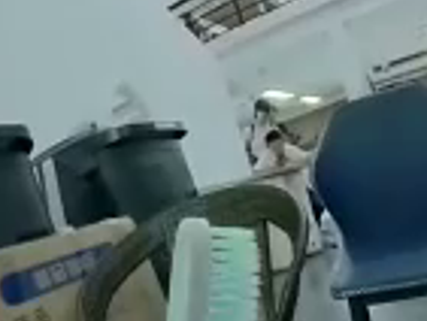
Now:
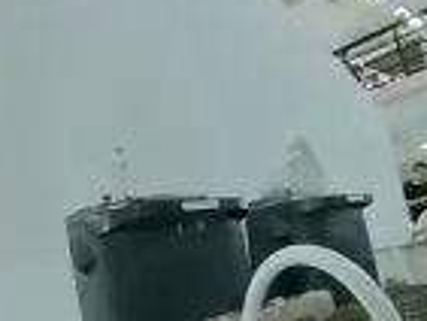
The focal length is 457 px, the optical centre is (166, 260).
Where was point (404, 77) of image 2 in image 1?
[239, 26]
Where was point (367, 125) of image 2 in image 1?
[198, 71]
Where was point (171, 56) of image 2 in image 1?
out of view
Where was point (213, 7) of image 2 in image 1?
out of view
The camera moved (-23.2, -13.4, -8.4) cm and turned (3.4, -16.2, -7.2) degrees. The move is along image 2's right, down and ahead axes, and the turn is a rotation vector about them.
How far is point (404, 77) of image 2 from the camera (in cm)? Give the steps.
In image 1: (239, 26)
Lens distortion: too large to triangulate
Depth: about 541.0 cm
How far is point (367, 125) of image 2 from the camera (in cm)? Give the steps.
In image 1: (198, 71)
Lens distortion: too large to triangulate
Depth: about 376.2 cm
